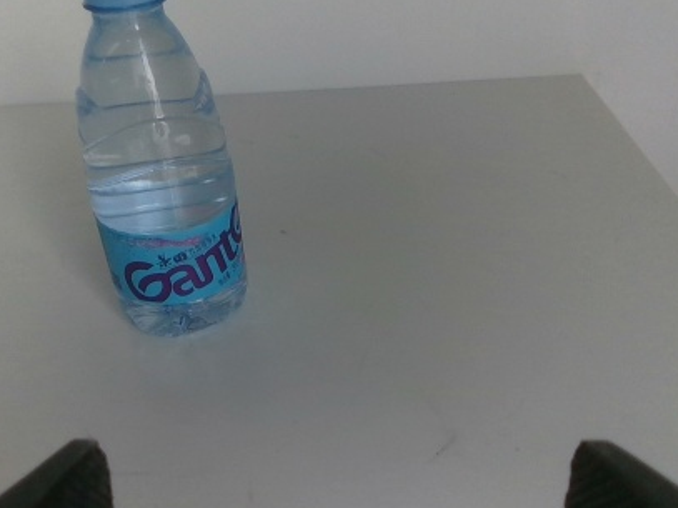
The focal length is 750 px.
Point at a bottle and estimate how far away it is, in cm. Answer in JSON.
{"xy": [150, 129], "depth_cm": 31.3}
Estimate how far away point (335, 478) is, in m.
0.29
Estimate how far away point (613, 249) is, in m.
0.41
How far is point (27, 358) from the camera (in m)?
0.36
